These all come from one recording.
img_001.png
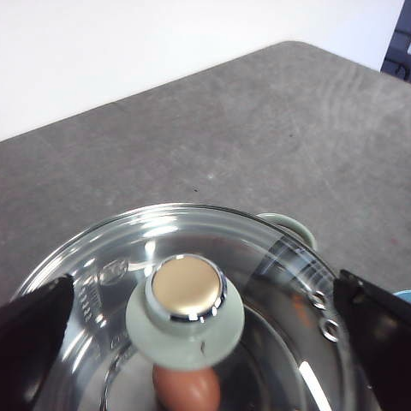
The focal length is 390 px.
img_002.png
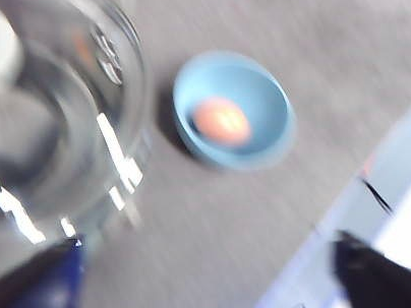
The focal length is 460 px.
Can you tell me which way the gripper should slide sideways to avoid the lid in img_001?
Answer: Left.
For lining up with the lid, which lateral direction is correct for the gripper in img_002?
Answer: Left.
